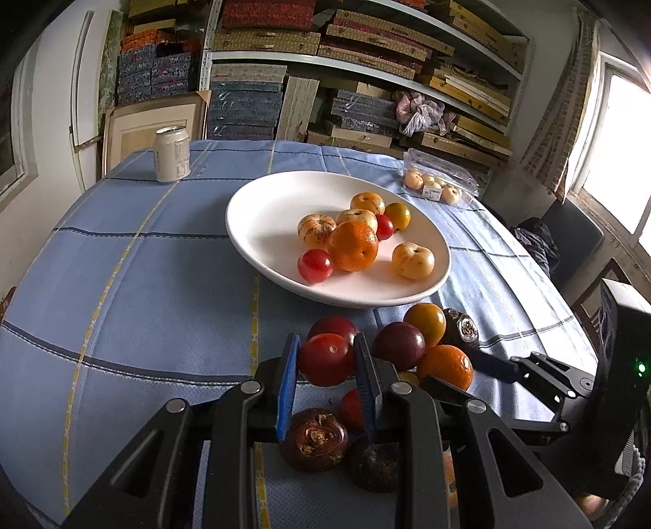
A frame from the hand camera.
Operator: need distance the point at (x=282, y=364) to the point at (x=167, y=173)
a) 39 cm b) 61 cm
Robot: a
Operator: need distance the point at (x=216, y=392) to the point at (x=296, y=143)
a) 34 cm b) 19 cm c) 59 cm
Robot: c
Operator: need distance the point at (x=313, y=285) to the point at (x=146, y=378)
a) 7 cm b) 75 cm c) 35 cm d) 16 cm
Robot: d
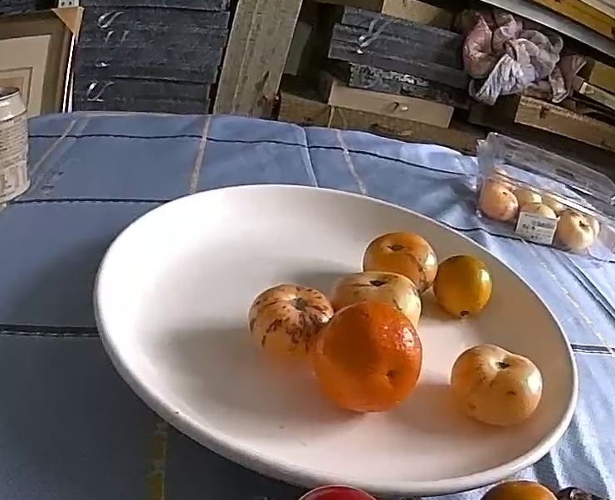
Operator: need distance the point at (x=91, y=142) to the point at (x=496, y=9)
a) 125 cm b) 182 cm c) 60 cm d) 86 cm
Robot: a
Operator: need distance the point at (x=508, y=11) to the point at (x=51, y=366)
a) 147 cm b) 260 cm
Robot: a
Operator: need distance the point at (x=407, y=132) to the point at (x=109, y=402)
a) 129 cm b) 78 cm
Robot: a
